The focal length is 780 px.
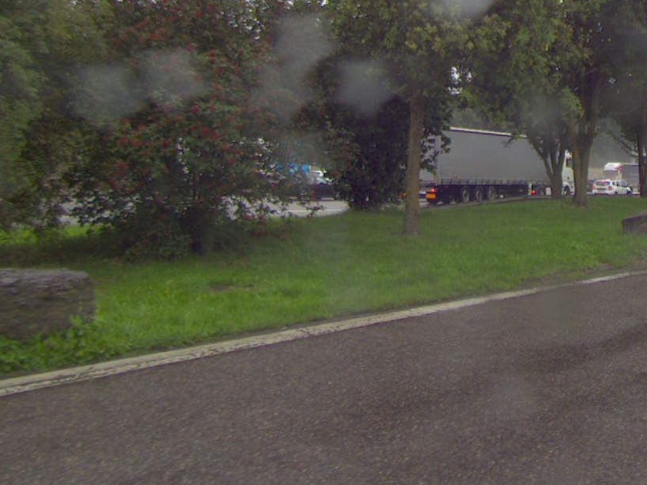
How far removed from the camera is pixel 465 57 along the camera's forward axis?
11.7 metres

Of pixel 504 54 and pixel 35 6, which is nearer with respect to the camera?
pixel 35 6

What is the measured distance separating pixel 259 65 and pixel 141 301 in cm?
502

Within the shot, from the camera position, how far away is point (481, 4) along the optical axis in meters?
11.3

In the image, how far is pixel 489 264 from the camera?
9912mm

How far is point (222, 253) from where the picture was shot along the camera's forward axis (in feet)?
36.3

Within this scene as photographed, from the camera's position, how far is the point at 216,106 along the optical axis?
10037mm

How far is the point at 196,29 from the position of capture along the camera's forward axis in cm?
1147

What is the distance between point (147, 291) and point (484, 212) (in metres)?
9.55

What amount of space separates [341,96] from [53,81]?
7585 millimetres

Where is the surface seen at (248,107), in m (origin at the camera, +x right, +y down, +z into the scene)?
(-0.99, -1.76, 10.81)

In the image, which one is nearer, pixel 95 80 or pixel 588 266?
pixel 95 80

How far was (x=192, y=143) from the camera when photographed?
34.3 ft

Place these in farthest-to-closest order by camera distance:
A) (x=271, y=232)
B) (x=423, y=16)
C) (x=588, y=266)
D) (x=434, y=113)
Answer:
(x=434, y=113), (x=271, y=232), (x=423, y=16), (x=588, y=266)

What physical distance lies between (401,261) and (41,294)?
16.3 feet

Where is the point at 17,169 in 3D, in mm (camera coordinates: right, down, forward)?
(-3309, -808, 9349)

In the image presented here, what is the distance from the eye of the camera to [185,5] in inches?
415

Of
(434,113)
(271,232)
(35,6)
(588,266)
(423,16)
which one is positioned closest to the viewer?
(35,6)

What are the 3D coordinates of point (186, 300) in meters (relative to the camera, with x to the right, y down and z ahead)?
(-1.20, 0.50, 7.49)

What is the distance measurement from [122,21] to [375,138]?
7.43m

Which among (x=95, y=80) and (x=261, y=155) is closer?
(x=95, y=80)

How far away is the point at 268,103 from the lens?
1095 centimetres

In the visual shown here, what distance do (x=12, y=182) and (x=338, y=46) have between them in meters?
6.57
